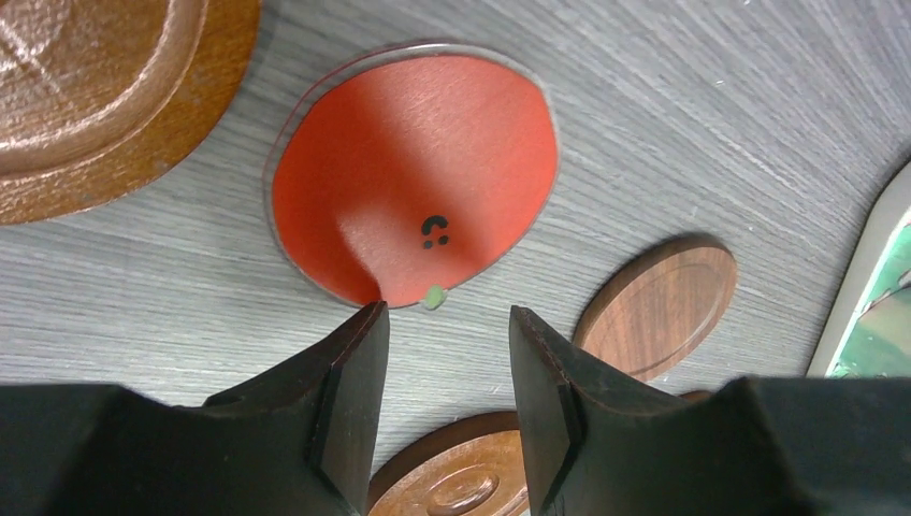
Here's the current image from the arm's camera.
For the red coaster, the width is 8.4 cm.
